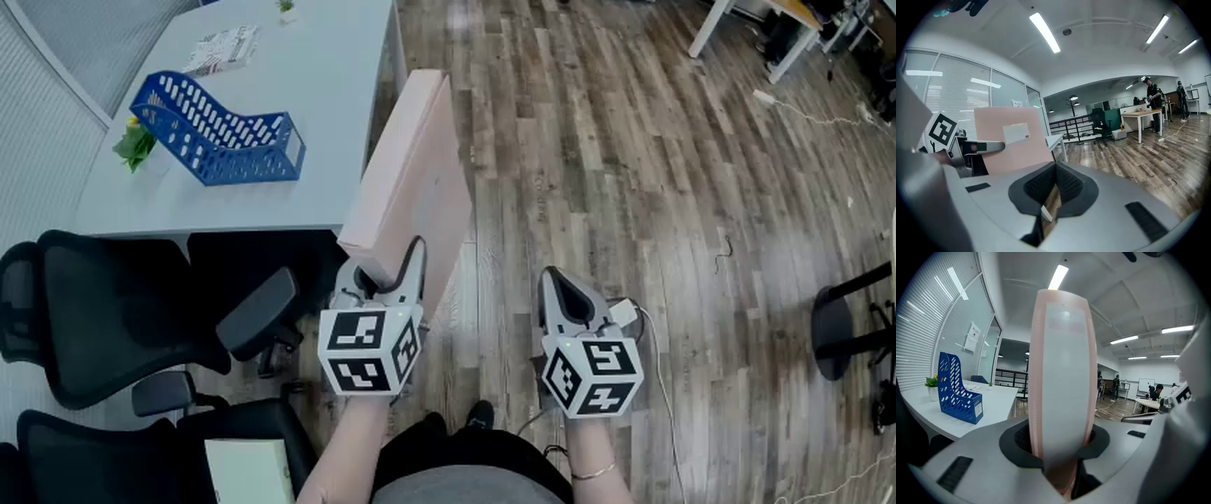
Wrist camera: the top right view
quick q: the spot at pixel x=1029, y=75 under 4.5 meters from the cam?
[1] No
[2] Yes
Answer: 2
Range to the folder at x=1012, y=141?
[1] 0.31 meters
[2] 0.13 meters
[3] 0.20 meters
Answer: 3
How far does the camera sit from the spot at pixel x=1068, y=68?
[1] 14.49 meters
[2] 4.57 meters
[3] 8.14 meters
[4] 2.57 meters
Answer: 4
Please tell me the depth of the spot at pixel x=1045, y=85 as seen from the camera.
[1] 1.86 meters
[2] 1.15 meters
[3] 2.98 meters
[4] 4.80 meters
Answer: 3
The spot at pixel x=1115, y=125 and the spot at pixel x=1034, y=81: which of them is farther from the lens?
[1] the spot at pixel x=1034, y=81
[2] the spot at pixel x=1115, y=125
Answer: 1
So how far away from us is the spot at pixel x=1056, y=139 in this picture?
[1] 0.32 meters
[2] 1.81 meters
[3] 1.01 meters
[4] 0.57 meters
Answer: 3
